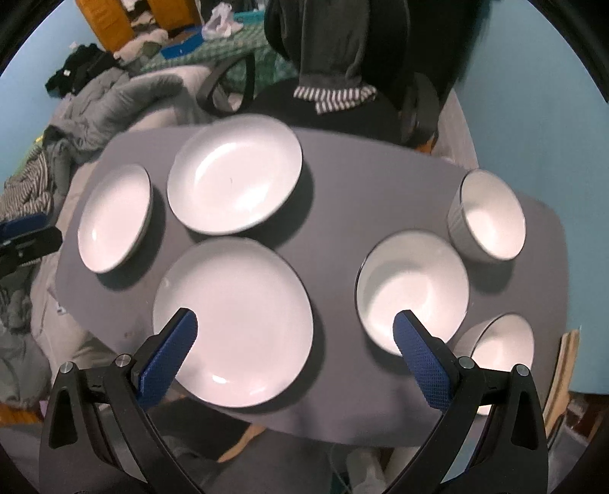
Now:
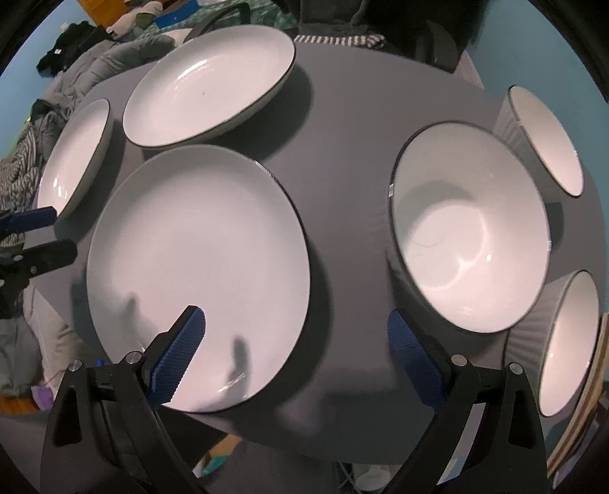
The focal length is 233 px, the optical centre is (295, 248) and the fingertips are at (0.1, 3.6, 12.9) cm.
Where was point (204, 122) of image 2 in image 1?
[235, 209]
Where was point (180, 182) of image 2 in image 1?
[222, 263]
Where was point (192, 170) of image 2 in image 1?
[231, 255]
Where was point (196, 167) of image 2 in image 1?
[234, 253]
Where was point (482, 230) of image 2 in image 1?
[427, 289]
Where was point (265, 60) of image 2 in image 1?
[278, 156]
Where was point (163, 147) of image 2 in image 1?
[209, 231]
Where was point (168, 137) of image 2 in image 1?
[208, 221]
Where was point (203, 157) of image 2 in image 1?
[241, 246]
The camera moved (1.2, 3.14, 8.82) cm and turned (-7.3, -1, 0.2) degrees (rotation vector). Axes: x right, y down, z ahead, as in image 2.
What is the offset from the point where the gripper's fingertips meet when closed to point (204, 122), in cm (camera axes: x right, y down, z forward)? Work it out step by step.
Same point in image 1: (235, 209)
Lens distortion: too large to triangulate
Estimated depth ≈ 17.2 cm
Right of the camera ≈ -8.0 cm
Down from the camera ≈ -11.0 cm
Offset = (right, down, depth) − fingertips = (-8.0, -11.0, 17.2) − (0.1, 3.6, 12.9) = (-8.1, -14.6, 4.3) cm
Between the fingers? no
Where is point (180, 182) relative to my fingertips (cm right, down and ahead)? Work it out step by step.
Same point in image 1: (222, 263)
Lens distortion: too large to triangulate
Estimated depth ≈ 15.6 cm
Right of the camera ≈ -8.6 cm
Down from the camera ≈ -4.9 cm
Offset = (right, down, depth) − fingertips = (-8.6, -4.9, 15.6) − (0.1, 3.6, 12.9) = (-8.7, -8.5, 2.7) cm
Between the fingers? no
